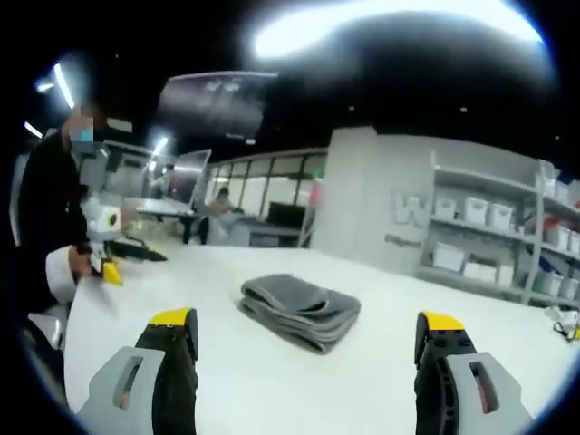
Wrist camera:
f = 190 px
Operator: I'm trying to figure out if the spot at 169,318 or the towel at 299,307 is closer to the camera. Which?
Robot: spot at 169,318
Operator: I'm trying to figure out if the spot at 400,277 or the spot at 239,257 is closer to the camera. Which?
Robot: spot at 239,257
Operator: I'm trying to figure out if the spot at 301,194 or the spot at 437,137 is closer to the camera. Which?
Robot: spot at 437,137
